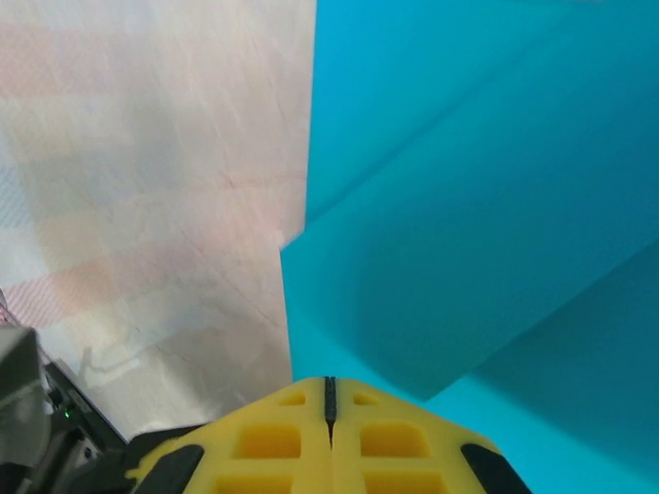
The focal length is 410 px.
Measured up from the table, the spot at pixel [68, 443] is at six centimetres.
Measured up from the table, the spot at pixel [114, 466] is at five centimetres.
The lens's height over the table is eight centimetres.
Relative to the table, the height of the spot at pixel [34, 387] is six centimetres.
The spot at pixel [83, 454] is six centimetres above the table.
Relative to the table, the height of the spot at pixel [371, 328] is zero centimetres.
